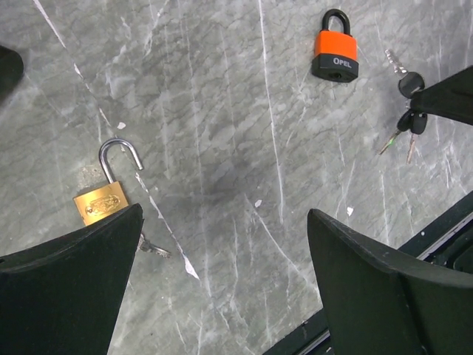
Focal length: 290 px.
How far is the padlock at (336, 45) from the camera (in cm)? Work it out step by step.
Real size ≈ 4.2 cm
Edges: (316, 42), (356, 48)
Apparent size = √((356 − 316)² + (48 − 42)²) = 40 px
Depth = focal length × real size / apparent size = 290 × 4.2 / 40 = 30.4 cm
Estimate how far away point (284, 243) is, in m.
0.291
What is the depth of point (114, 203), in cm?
23.7
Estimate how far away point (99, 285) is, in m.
0.104
